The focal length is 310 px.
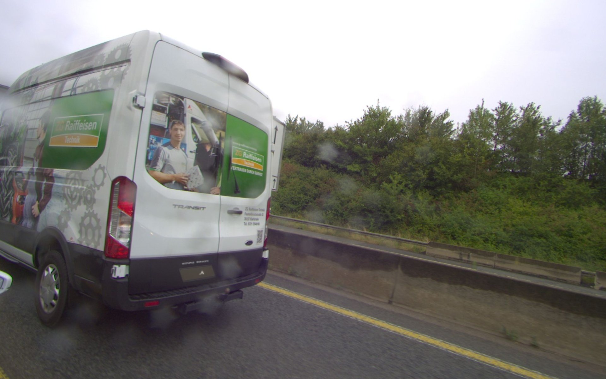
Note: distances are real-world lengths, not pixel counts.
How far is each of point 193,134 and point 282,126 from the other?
53.7 inches

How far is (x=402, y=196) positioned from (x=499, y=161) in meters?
12.2

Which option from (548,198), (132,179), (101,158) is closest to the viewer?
(132,179)

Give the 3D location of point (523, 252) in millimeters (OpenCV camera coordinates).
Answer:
(14845, 3527, 21112)

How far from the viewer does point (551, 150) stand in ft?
92.9

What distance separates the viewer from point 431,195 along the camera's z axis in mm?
29715

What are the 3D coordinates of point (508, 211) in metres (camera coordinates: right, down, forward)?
(16.80, 1.07, 25.59)

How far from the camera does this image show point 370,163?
112 ft

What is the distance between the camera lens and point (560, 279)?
1732 centimetres

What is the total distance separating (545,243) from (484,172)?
11.3m

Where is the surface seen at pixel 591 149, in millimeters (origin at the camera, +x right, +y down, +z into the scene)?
(24014, -3928, 26066)

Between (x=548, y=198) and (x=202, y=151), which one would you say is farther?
(x=548, y=198)

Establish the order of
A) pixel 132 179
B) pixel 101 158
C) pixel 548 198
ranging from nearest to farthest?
pixel 132 179 < pixel 101 158 < pixel 548 198

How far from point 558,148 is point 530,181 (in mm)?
3364

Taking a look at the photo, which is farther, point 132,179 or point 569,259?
point 569,259

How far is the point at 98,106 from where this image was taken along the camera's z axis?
2738 millimetres

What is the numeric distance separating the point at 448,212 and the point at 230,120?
27.9 metres

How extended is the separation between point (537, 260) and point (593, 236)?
21.8 feet

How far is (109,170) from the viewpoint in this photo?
2506 millimetres

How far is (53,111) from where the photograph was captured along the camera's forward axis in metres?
3.17

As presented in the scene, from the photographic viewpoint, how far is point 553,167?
27.4m

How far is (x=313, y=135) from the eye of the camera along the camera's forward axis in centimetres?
3813

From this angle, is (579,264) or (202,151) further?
(579,264)
